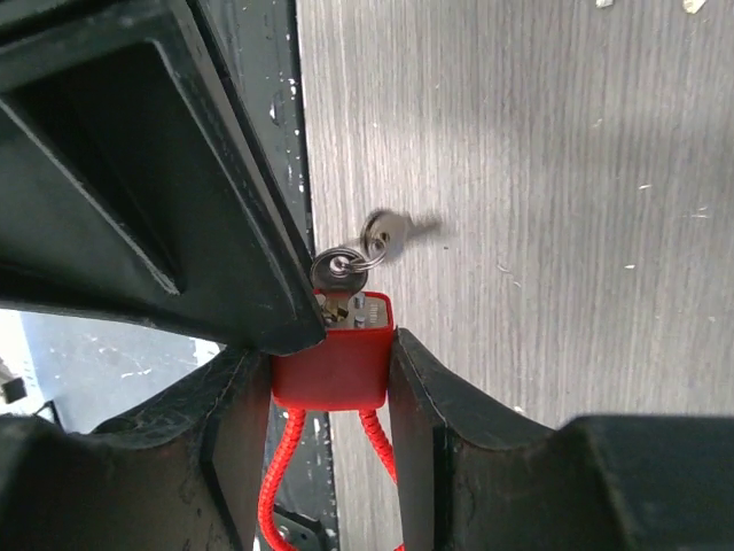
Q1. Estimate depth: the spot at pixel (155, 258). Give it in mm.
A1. 87 mm

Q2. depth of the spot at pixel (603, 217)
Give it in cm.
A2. 22.2 cm

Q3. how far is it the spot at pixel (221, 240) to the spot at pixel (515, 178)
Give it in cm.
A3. 17.9 cm

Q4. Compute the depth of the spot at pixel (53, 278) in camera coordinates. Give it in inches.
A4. 3.4 in

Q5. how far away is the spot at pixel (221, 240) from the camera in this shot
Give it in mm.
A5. 90 mm

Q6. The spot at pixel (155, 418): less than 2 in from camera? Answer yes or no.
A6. no

